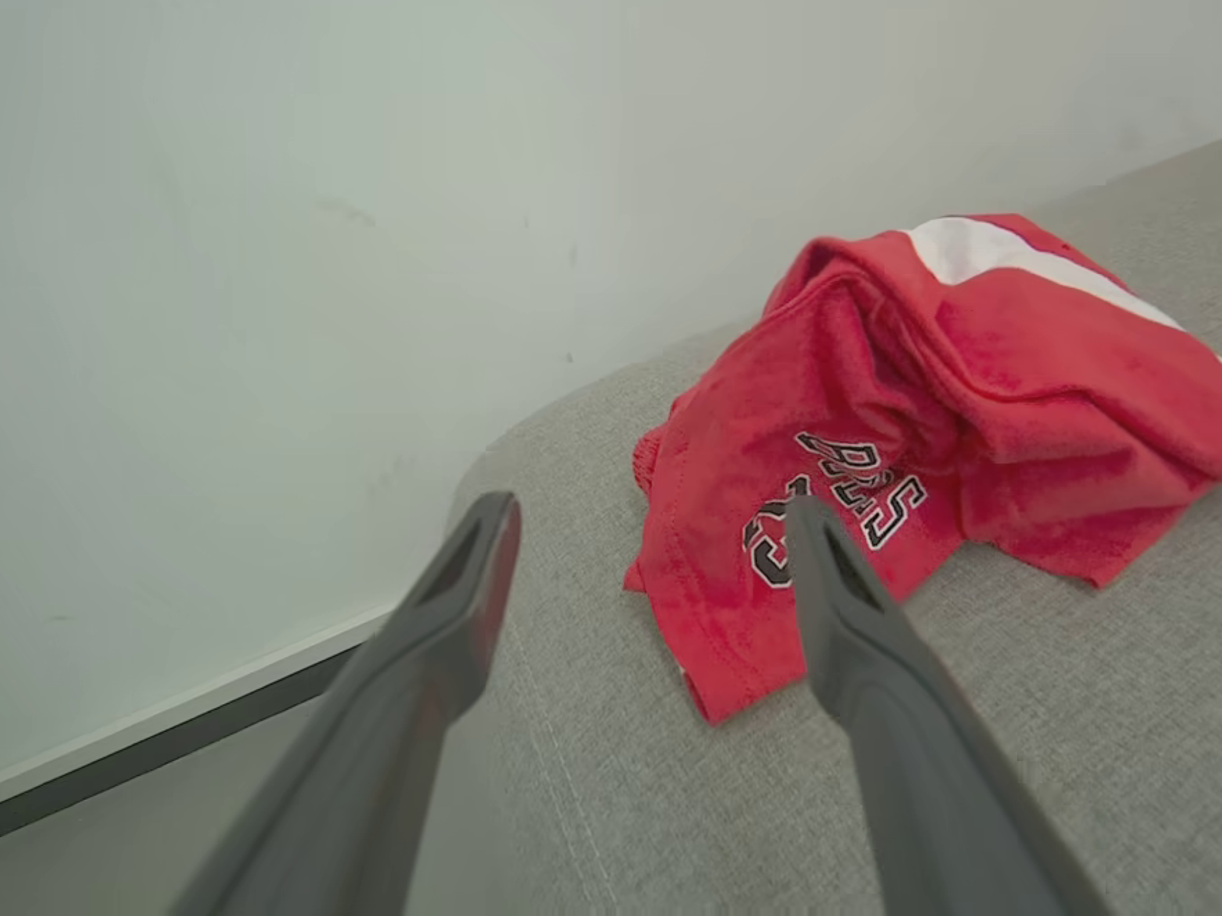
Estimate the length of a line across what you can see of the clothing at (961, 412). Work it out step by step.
Real size ≈ 17.1 cm
Opposite edges: (645, 524), (1185, 333)
Size in the image = √((1185 − 645)² + (524 − 333)²) = 573 px
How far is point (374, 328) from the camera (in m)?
0.549
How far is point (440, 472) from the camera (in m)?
0.631
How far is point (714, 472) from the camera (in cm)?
19.7
